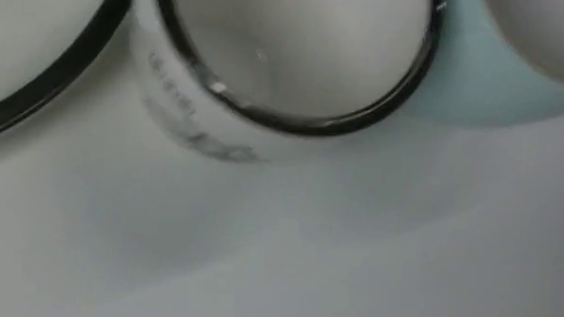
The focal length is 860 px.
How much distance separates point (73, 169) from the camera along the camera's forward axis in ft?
0.879

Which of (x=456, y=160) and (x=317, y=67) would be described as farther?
(x=456, y=160)

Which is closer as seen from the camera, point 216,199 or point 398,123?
point 216,199

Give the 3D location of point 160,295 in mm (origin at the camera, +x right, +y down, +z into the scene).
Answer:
(-38, 43, 267)

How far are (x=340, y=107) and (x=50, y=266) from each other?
0.330ft

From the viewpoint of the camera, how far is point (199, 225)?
279mm

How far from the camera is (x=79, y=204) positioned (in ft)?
0.871

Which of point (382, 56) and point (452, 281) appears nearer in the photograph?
point (382, 56)

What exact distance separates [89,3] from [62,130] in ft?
0.135

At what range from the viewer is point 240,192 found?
289mm

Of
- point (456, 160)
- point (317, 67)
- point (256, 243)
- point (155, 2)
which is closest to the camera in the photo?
point (155, 2)

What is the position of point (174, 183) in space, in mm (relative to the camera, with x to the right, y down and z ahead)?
(-35, 8, 280)

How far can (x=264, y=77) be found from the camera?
0.258 metres

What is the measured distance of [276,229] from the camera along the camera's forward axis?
0.290 metres

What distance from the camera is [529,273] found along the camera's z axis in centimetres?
33.0

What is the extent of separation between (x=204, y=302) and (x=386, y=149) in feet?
0.305

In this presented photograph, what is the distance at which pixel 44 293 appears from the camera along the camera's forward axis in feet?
0.830

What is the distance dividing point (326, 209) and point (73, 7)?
0.109m

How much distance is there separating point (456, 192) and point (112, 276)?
136 millimetres

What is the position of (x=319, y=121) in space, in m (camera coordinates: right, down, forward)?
(0.009, -0.009, 0.218)

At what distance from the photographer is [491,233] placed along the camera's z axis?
328mm

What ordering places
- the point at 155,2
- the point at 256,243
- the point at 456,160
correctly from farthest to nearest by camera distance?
the point at 456,160 → the point at 256,243 → the point at 155,2

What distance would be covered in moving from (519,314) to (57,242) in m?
0.172
